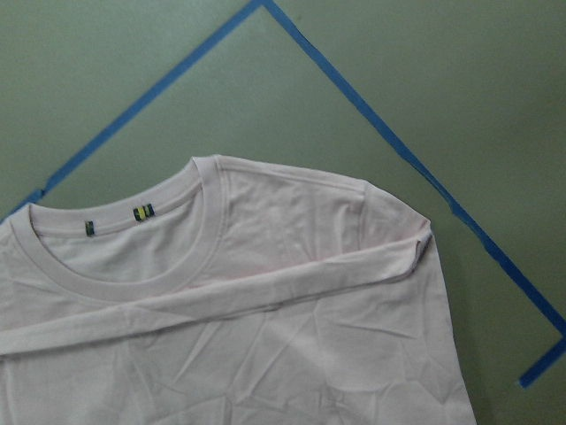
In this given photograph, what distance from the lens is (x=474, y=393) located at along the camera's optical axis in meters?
0.34

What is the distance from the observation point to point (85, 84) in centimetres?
37.3

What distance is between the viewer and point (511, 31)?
0.37 metres

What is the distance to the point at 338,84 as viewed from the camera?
365 mm

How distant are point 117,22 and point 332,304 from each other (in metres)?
0.32

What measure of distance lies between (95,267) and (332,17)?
307 millimetres

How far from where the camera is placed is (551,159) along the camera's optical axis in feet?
1.16

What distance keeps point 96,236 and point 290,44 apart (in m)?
0.24

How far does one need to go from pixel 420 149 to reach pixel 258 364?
0.23 m

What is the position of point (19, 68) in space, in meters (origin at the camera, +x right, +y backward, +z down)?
(-0.245, -0.376, -0.132)

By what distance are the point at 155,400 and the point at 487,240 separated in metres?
0.32

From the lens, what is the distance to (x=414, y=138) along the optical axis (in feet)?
1.18

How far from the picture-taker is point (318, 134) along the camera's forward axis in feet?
1.19

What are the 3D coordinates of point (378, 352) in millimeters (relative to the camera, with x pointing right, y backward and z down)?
(80, -347, 120)

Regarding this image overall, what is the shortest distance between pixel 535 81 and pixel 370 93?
0.15 m

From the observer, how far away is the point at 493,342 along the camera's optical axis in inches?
13.59

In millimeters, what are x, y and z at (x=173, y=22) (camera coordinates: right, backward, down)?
(-101, -375, -173)

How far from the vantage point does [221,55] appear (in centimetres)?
37.1
